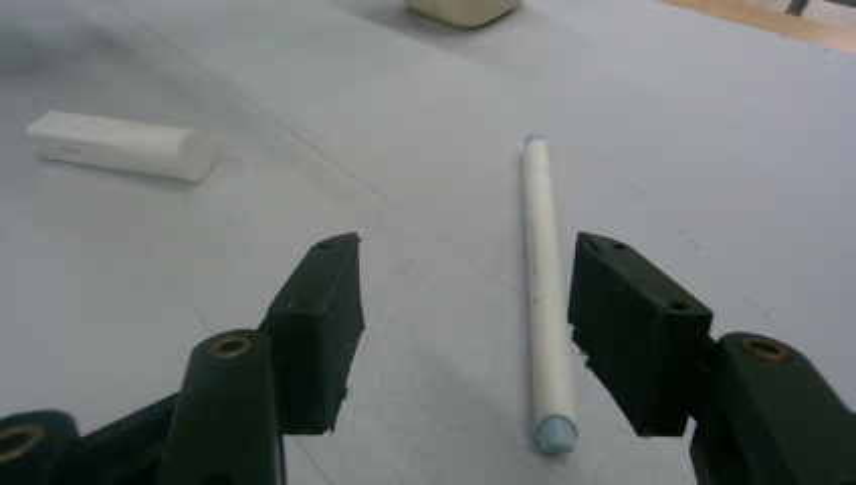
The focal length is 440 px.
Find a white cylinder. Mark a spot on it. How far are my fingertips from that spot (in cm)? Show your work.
Where the fingertips would meet: at (461, 267), depth ≈ 11.2 cm
White cylinder: at (99, 142), depth ≈ 20.6 cm
Ahead = object depth − fingertip depth = 20.6 − 11.2 = 9.4 cm
Right of the fingertips ≈ -16.4 cm
Down from the fingertips ≈ -5.4 cm
Distance = √(ahead² + right² + down²) = √(9.4² + (-16.4)² + (-5.4)²) = 19.7 cm
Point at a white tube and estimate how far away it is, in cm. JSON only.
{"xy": [554, 405], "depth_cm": 13.1}
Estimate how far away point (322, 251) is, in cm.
9.2
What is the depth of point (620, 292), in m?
0.079
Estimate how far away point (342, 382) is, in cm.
8.3
